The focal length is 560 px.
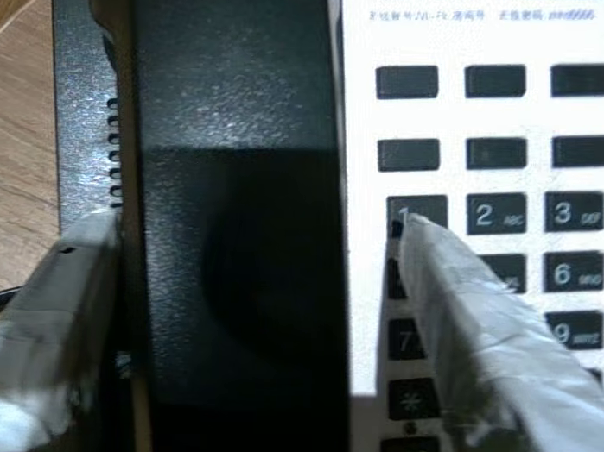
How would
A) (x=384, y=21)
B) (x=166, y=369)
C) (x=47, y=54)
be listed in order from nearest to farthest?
(x=166, y=369), (x=384, y=21), (x=47, y=54)

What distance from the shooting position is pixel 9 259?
0.164 meters

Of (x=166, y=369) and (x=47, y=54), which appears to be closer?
(x=166, y=369)

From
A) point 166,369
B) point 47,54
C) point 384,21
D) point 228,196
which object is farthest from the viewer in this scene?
point 47,54

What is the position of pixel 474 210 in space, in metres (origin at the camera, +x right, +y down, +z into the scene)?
(0.041, -0.004, 0.146)

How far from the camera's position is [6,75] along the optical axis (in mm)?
171

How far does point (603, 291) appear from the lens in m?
0.155

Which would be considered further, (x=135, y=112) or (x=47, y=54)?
(x=47, y=54)

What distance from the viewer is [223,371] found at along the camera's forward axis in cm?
8.6

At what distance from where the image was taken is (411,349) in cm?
14.3

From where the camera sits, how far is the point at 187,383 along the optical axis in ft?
0.279

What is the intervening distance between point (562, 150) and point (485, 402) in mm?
96

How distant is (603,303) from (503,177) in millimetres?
42

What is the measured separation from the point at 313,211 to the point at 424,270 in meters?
0.022

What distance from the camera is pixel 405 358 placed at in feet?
0.469

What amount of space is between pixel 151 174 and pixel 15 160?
0.095 metres

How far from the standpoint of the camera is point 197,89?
0.104m

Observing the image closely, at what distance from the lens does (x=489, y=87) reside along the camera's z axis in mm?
145

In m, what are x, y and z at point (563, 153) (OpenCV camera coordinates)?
(0.063, -0.018, 0.151)

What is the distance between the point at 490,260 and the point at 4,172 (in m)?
0.143

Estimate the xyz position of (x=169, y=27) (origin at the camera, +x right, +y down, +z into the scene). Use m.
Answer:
(-0.024, -0.036, 0.102)

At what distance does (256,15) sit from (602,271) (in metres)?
0.109

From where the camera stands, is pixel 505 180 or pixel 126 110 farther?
pixel 505 180
